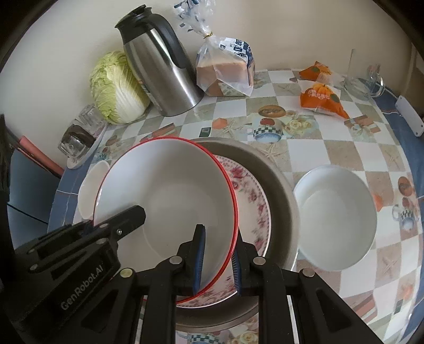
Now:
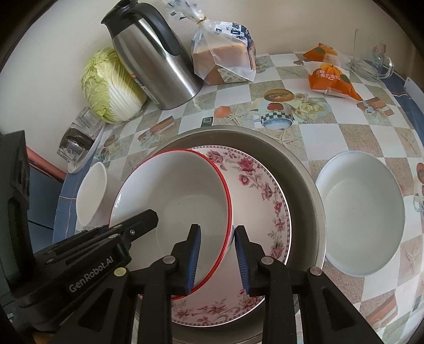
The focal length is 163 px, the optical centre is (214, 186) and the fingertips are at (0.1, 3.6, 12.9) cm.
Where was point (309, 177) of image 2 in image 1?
[288, 186]
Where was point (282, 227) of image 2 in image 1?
[263, 225]
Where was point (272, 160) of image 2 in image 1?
[258, 170]
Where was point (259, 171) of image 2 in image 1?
[247, 178]
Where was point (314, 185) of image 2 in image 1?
[293, 194]
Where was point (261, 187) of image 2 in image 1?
[248, 192]
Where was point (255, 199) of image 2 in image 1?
[242, 202]
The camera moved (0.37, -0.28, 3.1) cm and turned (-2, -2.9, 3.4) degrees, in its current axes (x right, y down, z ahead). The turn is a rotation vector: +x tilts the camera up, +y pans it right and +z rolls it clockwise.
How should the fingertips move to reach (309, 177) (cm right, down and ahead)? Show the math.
Same point in image 1: (288, 186)
Lens distortion: too large to triangulate
Depth by eye ≈ 11.8 cm
Right of the camera ≈ 7.8 cm
Down from the camera ≈ -0.8 cm
Offset = (right, down, depth) − fingertips = (7.8, -0.8, 11.8) − (0.1, 3.6, 12.9) = (7.7, -4.4, -1.1) cm
Would the fingertips close on that exact spot? no
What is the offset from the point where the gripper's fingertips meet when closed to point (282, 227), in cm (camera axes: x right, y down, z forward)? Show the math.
Same point in image 1: (263, 225)
Lens distortion: small
Corrected for the turn = (263, 225) rotated by (2, 2.9, -3.4) degrees = (274, 216)
Shift in y = 216 − 227 = -11 px
Pixels from centre = 216 − 186 = 30 px
Depth = (focal length × move down − pixels from centre × move ahead) ÷ shift = (163 × (-0.28) − 30 × 3.1) ÷ (-11) = (-45.64 − 93) ÷ (-11) = -138.64 ÷ (-11) = 12.6 cm
Right of the camera ≈ 5.7 cm
Down from the camera ≈ 3.5 cm
Offset = (right, down, depth) − fingertips = (5.7, 3.5, 12.6) − (0.1, 3.6, 12.9) = (5.6, -0.1, -0.3) cm
Would the fingertips close on that exact spot? no
